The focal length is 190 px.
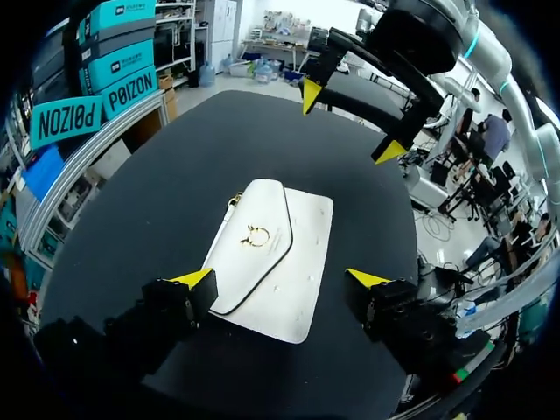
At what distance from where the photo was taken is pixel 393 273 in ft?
0.911

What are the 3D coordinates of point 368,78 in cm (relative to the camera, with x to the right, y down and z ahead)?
(200.9, -293.4, 304.6)

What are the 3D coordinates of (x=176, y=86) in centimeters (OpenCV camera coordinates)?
(-195.7, -232.1, 253.6)

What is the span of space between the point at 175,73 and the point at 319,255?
4103 millimetres

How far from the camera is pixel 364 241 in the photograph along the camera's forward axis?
1.019 ft

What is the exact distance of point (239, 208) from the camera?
0.839ft

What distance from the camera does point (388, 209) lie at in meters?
0.368

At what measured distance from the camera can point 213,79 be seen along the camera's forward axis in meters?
2.720

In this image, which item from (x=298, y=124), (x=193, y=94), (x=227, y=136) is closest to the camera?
(x=227, y=136)

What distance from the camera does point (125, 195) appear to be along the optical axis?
0.934ft

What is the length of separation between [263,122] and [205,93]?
2929 millimetres

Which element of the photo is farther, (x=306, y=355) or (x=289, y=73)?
(x=289, y=73)

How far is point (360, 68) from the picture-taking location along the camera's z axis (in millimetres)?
2918

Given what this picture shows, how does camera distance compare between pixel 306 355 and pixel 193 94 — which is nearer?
pixel 306 355

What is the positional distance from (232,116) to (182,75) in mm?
3651

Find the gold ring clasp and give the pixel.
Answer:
(256,234)

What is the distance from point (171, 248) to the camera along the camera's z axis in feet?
0.811

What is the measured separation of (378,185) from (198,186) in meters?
0.406
